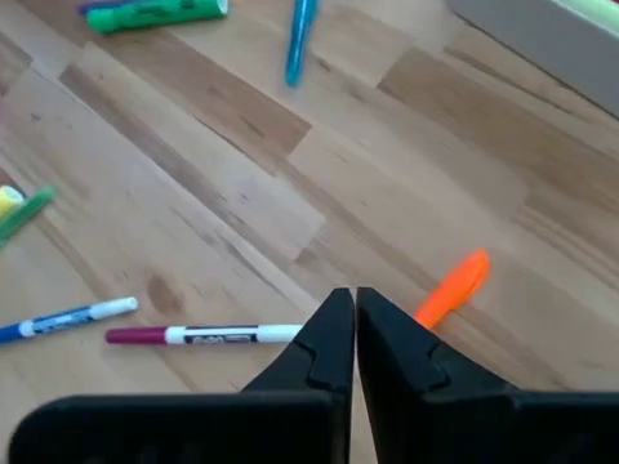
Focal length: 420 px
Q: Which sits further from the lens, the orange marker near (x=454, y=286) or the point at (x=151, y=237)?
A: the point at (x=151, y=237)
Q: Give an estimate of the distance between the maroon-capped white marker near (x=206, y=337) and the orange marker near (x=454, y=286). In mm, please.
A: about 152 millimetres
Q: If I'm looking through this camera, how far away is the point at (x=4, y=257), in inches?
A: about 13.0 inches
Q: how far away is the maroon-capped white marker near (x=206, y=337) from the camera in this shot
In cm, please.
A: about 26.3 centimetres
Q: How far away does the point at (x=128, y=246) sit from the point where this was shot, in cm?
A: about 30.0 centimetres
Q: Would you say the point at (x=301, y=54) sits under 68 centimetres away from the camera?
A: yes
